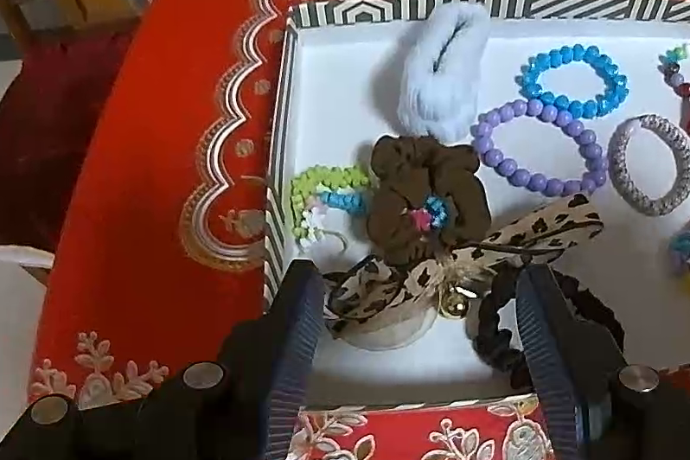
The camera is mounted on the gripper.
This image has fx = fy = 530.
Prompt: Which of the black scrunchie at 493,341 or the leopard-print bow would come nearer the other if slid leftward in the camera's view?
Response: the black scrunchie

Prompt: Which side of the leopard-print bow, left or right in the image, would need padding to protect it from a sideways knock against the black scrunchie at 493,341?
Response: right

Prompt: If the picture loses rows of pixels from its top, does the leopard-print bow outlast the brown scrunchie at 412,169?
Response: yes

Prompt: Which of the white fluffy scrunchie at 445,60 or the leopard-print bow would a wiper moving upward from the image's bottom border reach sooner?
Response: the leopard-print bow

